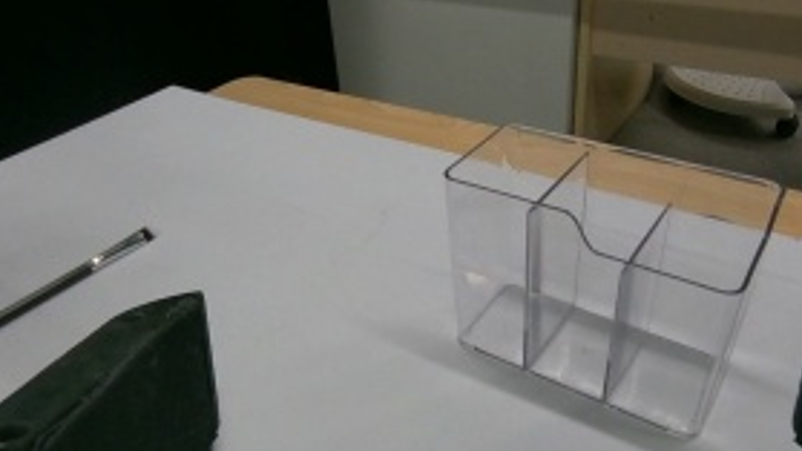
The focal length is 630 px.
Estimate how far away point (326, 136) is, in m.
0.54
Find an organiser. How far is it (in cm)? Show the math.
Position in the image: (648, 242)
Edge pixels: (449, 219), (741, 314)
Apparent span = sqrt((741 - 449)**2 + (314 - 219)**2) = 307 px
Physical span ~ 12.5 cm
Depth = focal length * physical span / apparent span = 630 * 12.5 / 307 = 25.7 cm
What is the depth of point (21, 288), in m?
0.39
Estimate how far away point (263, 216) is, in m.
0.44
